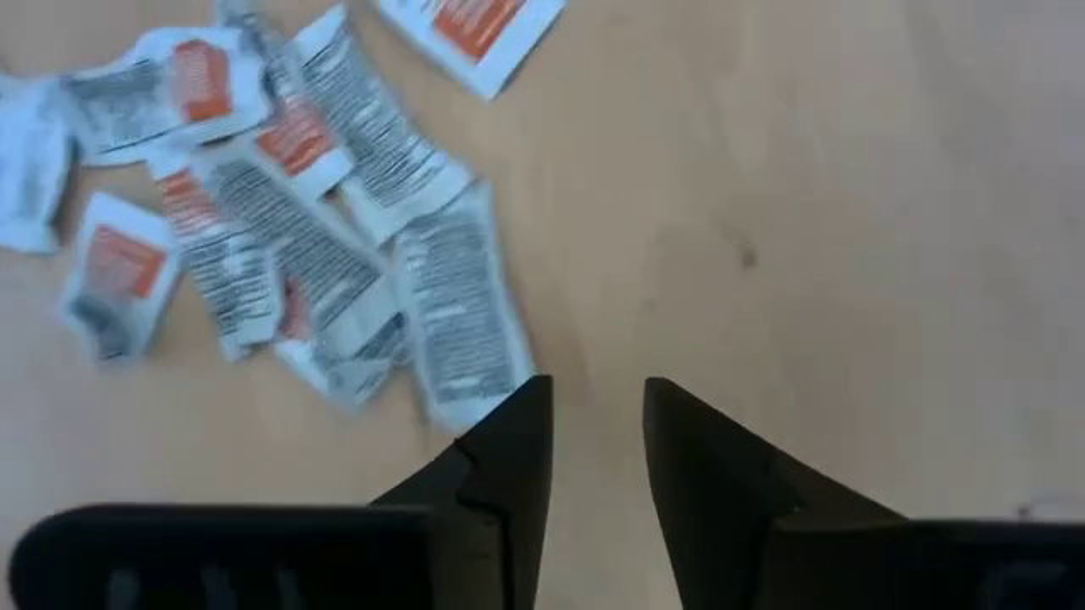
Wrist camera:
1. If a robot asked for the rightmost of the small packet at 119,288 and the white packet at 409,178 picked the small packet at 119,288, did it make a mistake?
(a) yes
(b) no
(a)
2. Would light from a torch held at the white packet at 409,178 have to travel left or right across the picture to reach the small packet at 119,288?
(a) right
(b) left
(b)
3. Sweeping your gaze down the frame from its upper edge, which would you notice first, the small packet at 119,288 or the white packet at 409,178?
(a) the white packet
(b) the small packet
(a)
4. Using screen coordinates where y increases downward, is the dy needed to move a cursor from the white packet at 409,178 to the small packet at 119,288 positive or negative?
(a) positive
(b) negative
(a)
